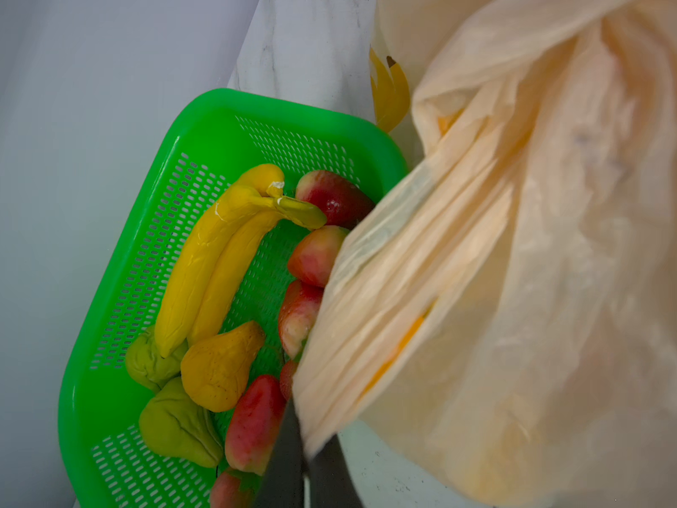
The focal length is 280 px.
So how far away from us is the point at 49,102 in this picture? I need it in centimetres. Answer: Its depth is about 26.1 cm.
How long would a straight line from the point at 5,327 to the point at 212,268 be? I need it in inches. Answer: Just about 9.7 in.
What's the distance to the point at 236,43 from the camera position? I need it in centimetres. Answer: About 41.7 cm.
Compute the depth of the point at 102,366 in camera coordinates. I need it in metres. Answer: About 0.294 m.
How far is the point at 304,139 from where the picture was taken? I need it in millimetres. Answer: Roughly 234 mm from the viewpoint.
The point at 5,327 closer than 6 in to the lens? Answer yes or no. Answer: No
